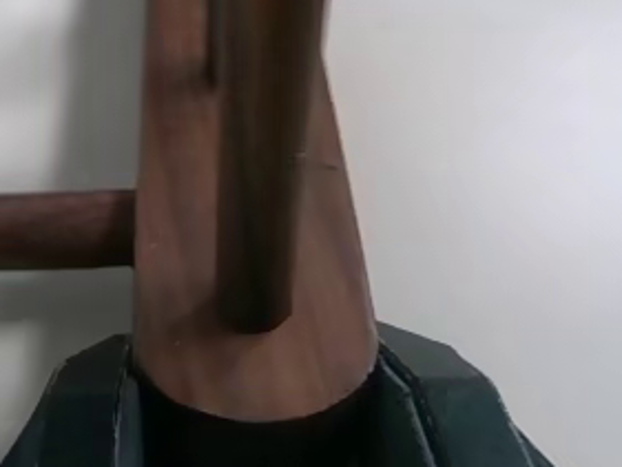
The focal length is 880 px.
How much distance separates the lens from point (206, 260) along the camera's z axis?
8.9cm

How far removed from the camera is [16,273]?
107 mm

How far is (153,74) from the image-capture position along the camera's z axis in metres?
0.109

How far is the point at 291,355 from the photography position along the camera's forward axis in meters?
0.082

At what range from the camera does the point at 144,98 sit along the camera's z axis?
0.106 m

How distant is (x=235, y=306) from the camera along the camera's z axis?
82 mm

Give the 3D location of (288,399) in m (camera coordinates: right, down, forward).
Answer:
(-0.002, 0.015, 0.079)

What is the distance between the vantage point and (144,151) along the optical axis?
3.92 inches

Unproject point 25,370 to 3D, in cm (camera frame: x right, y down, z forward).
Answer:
(-3.4, 1.6, 10.0)

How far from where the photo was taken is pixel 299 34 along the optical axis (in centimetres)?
6.4

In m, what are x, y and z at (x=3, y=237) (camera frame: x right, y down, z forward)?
(-0.036, 0.000, 0.097)

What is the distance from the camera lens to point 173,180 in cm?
9.6
